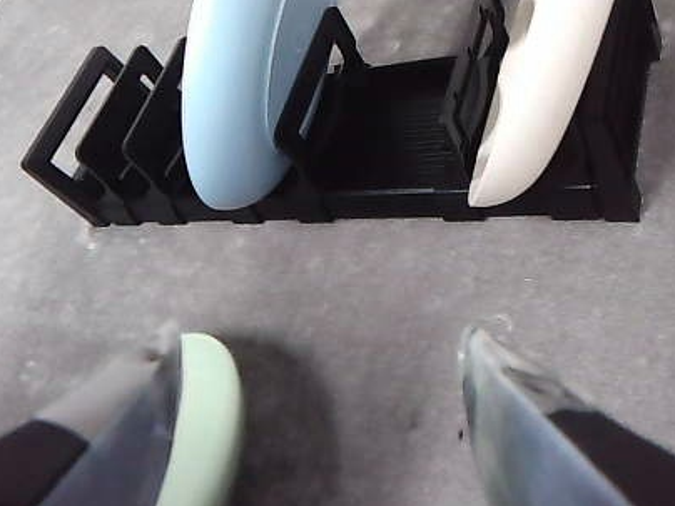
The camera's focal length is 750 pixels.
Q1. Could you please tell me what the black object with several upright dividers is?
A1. It is a rack, which looks like a dish or plate rack.

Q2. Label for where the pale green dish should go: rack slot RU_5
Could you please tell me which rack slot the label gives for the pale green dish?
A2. Rack slot RU_5

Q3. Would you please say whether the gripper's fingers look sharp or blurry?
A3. The gripper's fingers look rather blurry.

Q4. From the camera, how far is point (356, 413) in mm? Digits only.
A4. 385

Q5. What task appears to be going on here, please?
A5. It looks like a gripper is being used to place dishes into a rack or take them out.

